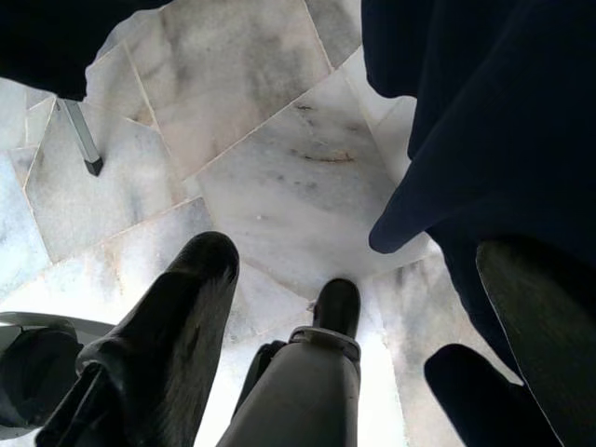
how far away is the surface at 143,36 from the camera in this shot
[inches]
27.0 inches.
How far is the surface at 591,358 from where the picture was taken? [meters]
0.065 meters.
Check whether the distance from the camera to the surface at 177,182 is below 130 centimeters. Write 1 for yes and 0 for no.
1
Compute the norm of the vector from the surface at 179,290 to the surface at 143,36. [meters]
0.754 meters.
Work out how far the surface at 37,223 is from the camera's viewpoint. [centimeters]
71.6 centimeters.
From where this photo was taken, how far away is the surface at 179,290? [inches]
2.7 inches.
